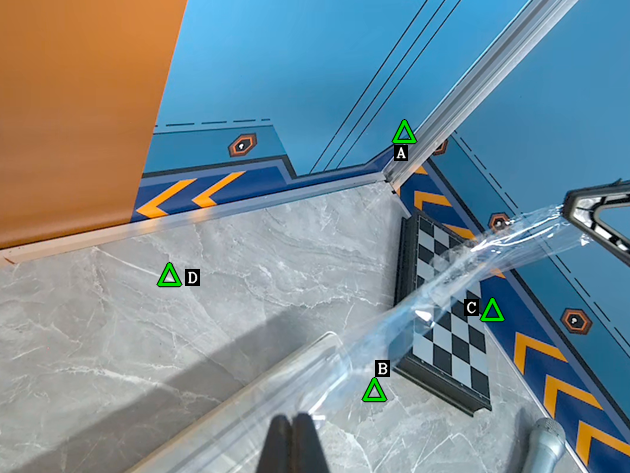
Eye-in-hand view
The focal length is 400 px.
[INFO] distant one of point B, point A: point A
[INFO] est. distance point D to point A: 54 cm
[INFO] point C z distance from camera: 83 cm
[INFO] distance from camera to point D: 51 cm
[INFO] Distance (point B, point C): 38 cm
